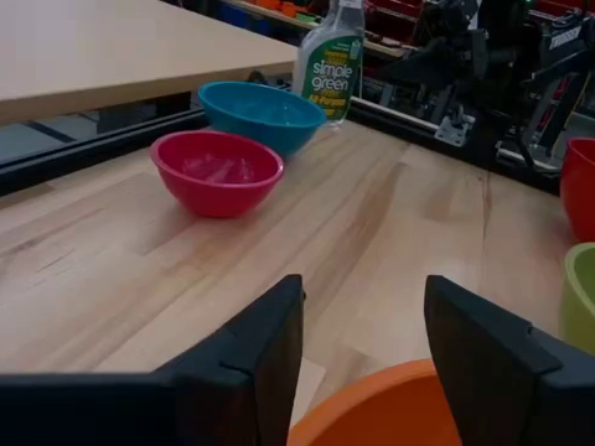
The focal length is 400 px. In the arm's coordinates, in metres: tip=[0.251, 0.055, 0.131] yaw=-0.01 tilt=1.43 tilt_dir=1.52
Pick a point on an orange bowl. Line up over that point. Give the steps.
Orange bowl: pixel (387, 410)
Spot straight below the gripper: (328, 416)
Gap right in the image ≈ 0.025 m
Gap up in the image ≈ 0.013 m
Image right, in the arm's axes = (cos(yaw), sin(yaw)) = (cos(-0.01), sin(-0.01)) = (1.000, -0.010)
Image up, in the arm's axes = (-sin(yaw), cos(yaw)) = (0.010, 1.000)
Move = gap right × image right + gap up × image up = 0.025 × (1.000, -0.010) + 0.013 × (0.010, 1.000) = (0.025, 0.013) m
Goal = tip + move = (0.251, 0.055) + (0.025, 0.013) = (0.276, 0.068) m
Distance to move = √(0.025² + 0.013²) = 0.028 m
Lined up to begin with (within 0.02 m)? 0.028 ≥ 0.02, so no
